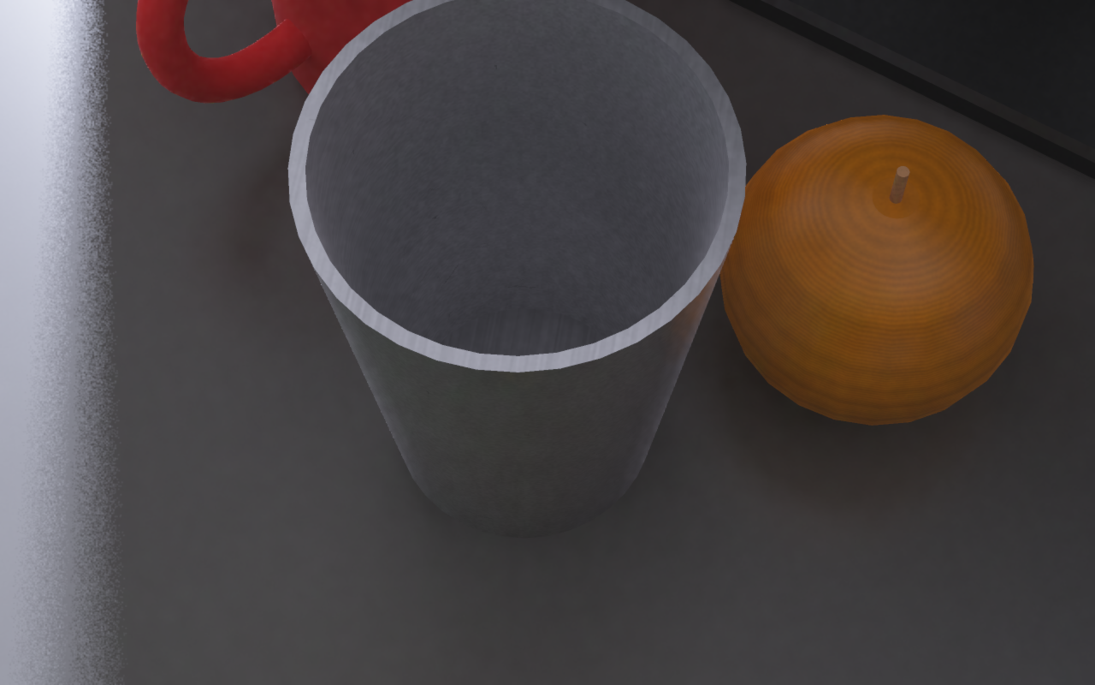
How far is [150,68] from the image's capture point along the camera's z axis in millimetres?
454

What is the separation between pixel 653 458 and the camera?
465 millimetres

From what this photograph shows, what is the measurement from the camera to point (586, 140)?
0.42 meters

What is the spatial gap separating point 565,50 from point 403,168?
0.135 ft

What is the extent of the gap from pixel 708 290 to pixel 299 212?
72 millimetres

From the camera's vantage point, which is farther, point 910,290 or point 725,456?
point 725,456

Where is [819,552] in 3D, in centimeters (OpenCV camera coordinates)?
(5.8, 4.5, 45.5)

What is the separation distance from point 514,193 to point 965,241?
0.09 meters

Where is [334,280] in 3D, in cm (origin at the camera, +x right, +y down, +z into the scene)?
(-3.6, -1.1, 36.4)

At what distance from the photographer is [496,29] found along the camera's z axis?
398 mm

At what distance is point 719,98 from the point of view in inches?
14.95

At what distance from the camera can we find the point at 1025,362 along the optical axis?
475mm

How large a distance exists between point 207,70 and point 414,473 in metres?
0.10

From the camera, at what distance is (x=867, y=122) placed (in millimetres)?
441

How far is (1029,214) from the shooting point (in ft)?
1.61

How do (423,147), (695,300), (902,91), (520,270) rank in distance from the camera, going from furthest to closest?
1. (902,91)
2. (520,270)
3. (423,147)
4. (695,300)

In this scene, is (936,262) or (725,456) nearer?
(936,262)

